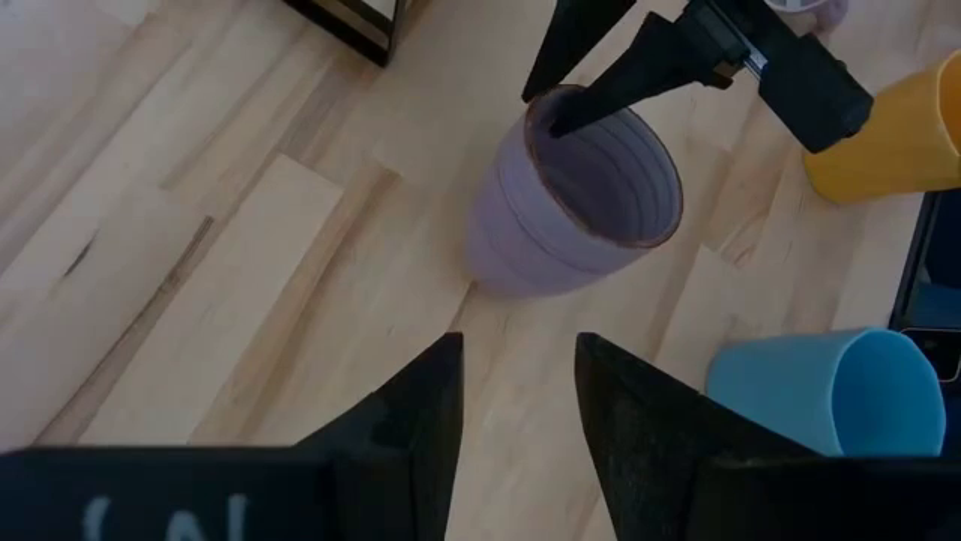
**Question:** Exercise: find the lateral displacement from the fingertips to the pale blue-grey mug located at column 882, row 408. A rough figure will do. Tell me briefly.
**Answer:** Maybe 234 millimeters to the right.

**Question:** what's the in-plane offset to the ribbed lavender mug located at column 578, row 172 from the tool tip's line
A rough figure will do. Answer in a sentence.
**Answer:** Move 37 millimeters to the right and 21 millimeters up to align with the ribbed lavender mug located at column 578, row 172.

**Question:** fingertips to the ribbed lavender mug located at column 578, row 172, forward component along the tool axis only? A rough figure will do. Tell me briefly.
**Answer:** 153 millimeters forward.

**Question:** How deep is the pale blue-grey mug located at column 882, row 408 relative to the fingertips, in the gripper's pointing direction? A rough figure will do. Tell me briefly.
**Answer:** 155 millimeters from the fingertips.

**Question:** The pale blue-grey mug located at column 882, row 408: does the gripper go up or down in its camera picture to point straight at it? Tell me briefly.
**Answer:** Needs to go down.

